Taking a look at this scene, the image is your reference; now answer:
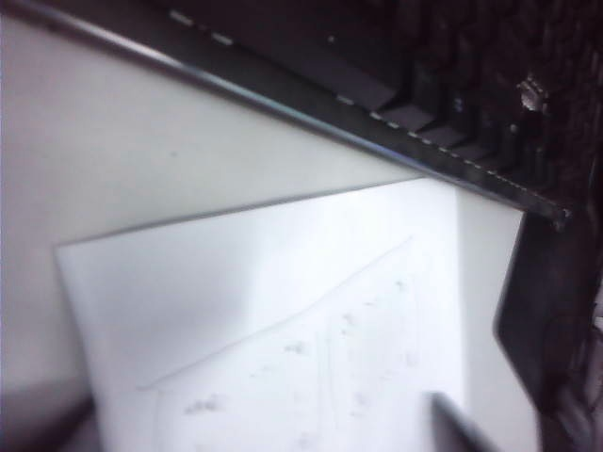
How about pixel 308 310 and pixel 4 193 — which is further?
pixel 308 310

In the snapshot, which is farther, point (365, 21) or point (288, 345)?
point (288, 345)

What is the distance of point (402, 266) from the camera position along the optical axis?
0.665ft

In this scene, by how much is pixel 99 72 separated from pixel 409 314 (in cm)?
16.8

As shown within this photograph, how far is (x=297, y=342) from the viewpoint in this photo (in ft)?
0.490

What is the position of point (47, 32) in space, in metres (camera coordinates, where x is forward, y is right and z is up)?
(0.090, -0.055, 0.041)

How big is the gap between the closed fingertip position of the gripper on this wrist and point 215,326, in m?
0.035

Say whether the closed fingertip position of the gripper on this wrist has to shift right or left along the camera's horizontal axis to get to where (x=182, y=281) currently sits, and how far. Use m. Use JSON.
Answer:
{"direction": "left", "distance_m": 0.025}

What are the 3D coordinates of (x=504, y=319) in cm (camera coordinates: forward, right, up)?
(31.2, 14.1, -6.7)

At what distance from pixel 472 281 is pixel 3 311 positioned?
0.246m

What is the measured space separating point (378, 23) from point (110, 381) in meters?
0.113

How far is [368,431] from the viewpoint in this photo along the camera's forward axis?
0.616 ft

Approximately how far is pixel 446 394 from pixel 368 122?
180 millimetres

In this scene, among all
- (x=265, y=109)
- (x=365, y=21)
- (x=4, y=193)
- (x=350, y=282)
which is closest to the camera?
(x=4, y=193)

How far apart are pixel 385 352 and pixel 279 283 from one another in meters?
0.080

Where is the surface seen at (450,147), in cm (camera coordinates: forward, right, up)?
(16.6, 5.5, 3.1)

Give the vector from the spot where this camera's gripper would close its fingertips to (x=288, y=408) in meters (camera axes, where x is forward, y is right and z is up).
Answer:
(0.053, 0.002, -0.025)

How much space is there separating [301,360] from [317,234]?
45mm

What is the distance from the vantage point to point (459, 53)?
0.148 metres

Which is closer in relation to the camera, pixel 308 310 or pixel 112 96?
pixel 112 96

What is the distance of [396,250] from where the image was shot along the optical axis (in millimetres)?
197

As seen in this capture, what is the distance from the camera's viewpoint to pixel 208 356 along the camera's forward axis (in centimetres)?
12.2

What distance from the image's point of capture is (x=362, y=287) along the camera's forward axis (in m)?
0.178

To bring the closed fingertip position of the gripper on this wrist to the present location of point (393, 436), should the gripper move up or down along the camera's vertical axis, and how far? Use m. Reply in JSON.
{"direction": "down", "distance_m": 0.061}

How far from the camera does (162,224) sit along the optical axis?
0.111m

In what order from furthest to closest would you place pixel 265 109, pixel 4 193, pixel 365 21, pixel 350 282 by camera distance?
1. pixel 350 282
2. pixel 265 109
3. pixel 365 21
4. pixel 4 193

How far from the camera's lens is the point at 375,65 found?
117mm
